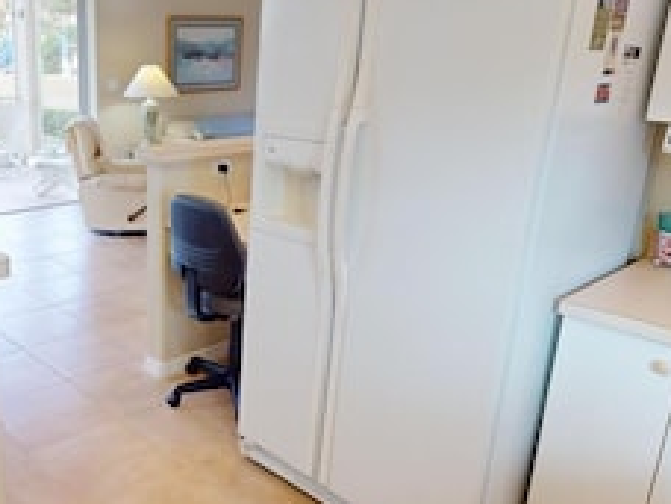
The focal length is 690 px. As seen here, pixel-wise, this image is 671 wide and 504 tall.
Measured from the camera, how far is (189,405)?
2.91 metres

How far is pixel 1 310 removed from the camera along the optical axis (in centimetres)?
357

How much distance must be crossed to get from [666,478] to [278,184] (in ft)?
4.17

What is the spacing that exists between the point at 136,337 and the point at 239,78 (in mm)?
4774

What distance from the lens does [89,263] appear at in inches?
178

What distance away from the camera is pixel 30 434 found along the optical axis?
2.50m

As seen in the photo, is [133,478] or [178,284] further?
[178,284]

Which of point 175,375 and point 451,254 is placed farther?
point 175,375

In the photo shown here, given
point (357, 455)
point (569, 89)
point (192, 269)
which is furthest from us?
point (192, 269)

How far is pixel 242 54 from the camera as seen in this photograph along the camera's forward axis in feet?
24.9

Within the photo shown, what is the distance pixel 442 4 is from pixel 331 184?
0.53 m

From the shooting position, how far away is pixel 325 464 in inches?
91.1

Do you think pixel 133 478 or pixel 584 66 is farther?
pixel 133 478

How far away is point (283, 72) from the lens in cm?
210

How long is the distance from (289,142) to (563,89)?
0.74 meters

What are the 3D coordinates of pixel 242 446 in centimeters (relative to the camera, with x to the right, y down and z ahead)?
(-37, 74, 260)

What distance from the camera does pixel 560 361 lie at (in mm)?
2021

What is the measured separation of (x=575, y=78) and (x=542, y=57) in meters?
0.11

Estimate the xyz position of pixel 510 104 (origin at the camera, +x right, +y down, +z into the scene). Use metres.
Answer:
(0.37, -0.34, 1.79)

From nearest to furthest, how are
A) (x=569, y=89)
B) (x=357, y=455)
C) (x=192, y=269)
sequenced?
(x=569, y=89) < (x=357, y=455) < (x=192, y=269)

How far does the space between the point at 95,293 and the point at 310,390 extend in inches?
86.8

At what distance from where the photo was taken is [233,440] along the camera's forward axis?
8.87 ft

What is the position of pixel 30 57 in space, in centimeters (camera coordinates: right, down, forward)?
(-334, -214, 697)
